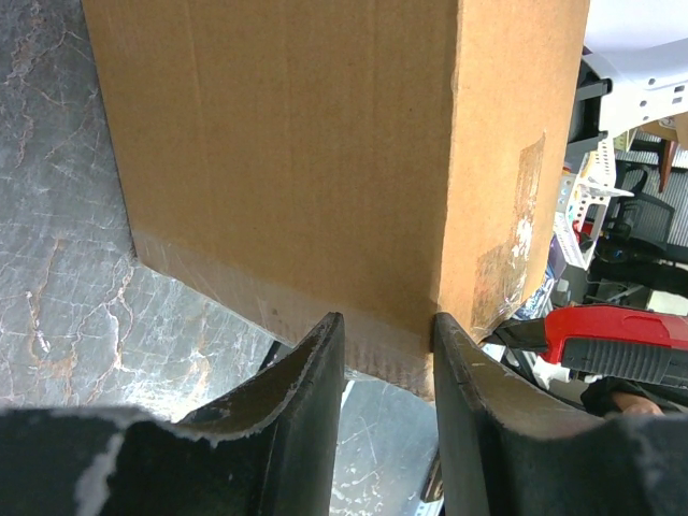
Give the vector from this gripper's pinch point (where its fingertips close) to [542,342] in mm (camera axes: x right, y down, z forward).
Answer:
(66, 15, 30)

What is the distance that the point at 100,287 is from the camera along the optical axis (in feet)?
0.845

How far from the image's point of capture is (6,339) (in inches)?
9.09

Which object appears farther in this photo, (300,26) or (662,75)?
(662,75)

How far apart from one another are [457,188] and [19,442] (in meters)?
0.114

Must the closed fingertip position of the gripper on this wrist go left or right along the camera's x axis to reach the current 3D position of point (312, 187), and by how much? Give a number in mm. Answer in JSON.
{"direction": "left", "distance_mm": 24}

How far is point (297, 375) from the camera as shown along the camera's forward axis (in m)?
0.092

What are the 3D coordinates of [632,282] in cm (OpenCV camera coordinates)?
(254.1, 21.3, 384.2)

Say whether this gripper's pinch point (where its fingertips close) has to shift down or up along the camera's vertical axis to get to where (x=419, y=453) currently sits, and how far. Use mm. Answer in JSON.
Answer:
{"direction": "down", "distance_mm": 259}

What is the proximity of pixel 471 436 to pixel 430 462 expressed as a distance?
0.696 m

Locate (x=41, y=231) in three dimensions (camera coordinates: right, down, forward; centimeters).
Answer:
(-14.0, -1.2, 23.0)

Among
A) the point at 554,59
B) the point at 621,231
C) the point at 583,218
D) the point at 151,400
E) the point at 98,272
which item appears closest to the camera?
the point at 554,59

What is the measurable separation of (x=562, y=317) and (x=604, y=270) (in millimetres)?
4456

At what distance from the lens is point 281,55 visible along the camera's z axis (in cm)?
14.8

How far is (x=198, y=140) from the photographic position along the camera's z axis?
0.635 feet

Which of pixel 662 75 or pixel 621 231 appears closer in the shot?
pixel 662 75

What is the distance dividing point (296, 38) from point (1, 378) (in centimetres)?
21.1

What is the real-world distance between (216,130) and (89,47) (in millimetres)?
94

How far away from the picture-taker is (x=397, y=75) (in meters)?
0.124

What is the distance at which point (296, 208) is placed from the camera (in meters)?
0.167

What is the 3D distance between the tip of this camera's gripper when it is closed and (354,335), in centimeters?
2.1

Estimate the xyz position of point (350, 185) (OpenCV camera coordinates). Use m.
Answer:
(0.003, -0.023, 0.146)

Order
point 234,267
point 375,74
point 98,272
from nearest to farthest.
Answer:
point 375,74 → point 234,267 → point 98,272

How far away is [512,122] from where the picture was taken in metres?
0.147

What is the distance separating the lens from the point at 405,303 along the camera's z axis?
0.146 meters

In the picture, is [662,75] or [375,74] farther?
[662,75]

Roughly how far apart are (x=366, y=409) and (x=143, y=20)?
1.359ft
